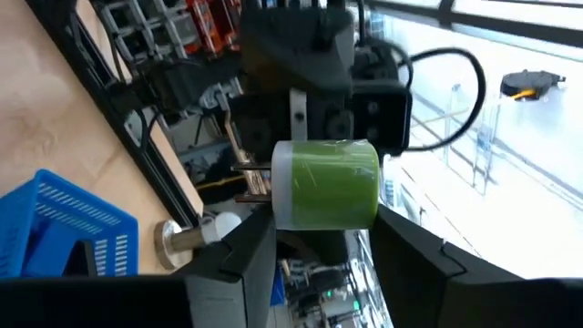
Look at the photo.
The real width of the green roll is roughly 3 cm.
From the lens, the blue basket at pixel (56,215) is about 32 cm away.
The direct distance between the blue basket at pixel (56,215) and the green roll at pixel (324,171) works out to 36 cm.
